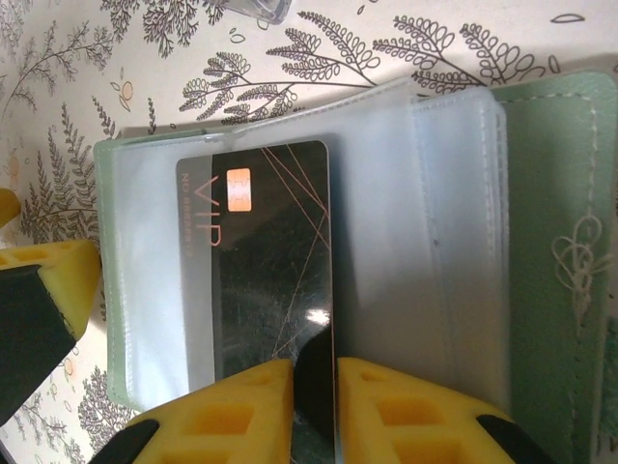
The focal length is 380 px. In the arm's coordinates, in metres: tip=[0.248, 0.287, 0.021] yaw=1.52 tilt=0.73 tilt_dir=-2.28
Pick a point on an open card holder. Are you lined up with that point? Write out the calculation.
Open card holder: at (556, 192)
Spot straight below the gripper: (316, 375)
Gap right in the picture ≈ 0.050 m
Gap up in the picture ≈ 0.043 m
Picture right, in the arm's axes = (cos(yaw), sin(yaw)) = (cos(1.52), sin(1.52)) = (0.051, 0.999)
Picture up, in the arm's axes = (-sin(yaw), cos(yaw)) = (-0.999, 0.051)
Move = gap right * picture right + gap up * picture up = 0.050 * (0.051, 0.999) + 0.043 * (-0.999, 0.051) = (-0.040, 0.052) m
Goal = tip + move = (0.248, 0.287) + (-0.040, 0.052) = (0.208, 0.339) m
Distance to move = sqrt((-0.040)^2 + 0.052^2) = 0.066 m
Lined up (within 0.02 m)? 0.066 >= 0.02, so no
